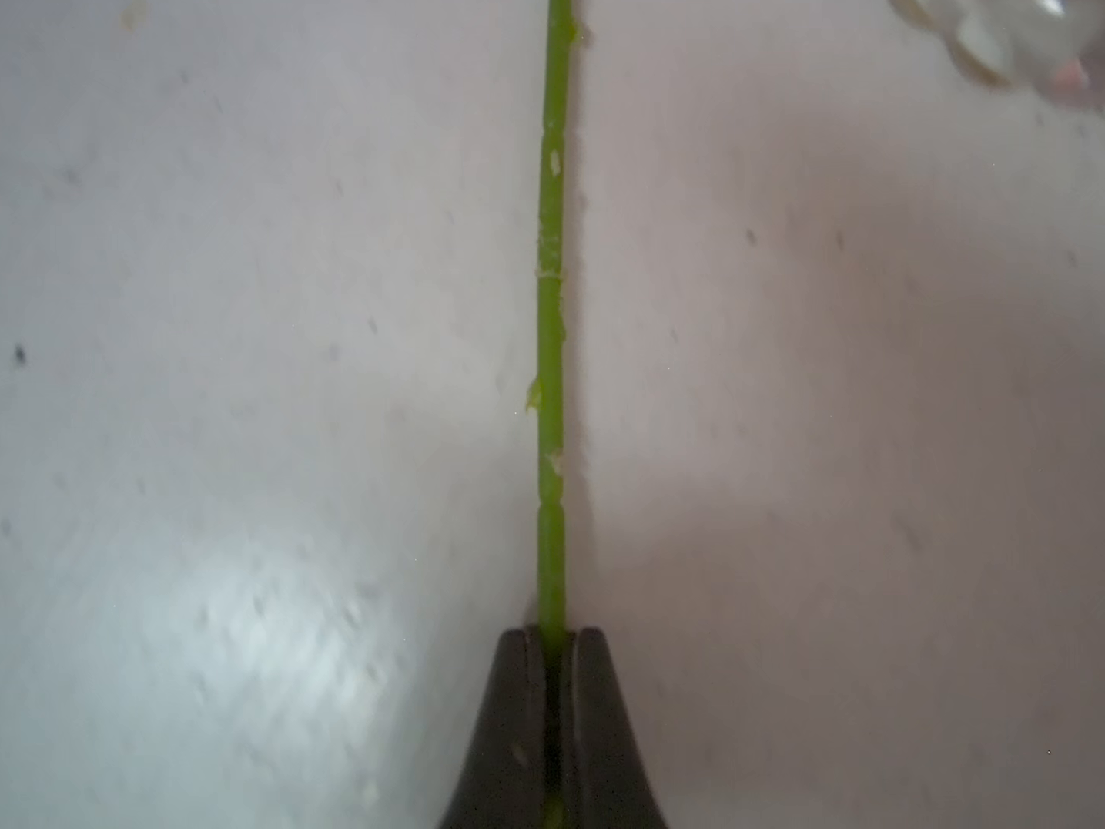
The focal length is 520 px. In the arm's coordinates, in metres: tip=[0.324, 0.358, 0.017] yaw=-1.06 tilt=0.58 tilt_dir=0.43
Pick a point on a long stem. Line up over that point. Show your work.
Long stem: pixel (549, 589)
Spot straight below the gripper: (565, 660)
Error right in the image ~ -0.004 m
Error up in the image ~ 0.010 m
Image right, in the arm's axes = (cos(yaw), sin(yaw)) = (cos(-1.06), sin(-1.06)) = (0.489, -0.872)
Image up, in the arm's axes = (-sin(yaw), cos(yaw)) = (0.872, 0.489)
Move = error right * image right + error up * image up = -0.004 * (0.489, -0.872) + 0.010 * (0.872, 0.489) = (0.007, 0.008) m
Goal = tip + move = (0.324, 0.358) + (0.007, 0.008) = (0.331, 0.366) m
Length of the move = sqrt(0.007**2 + 0.008**2) = 0.011 m
Lined up before the move (within 0.02 m)? 0.011 < 0.02, so yes
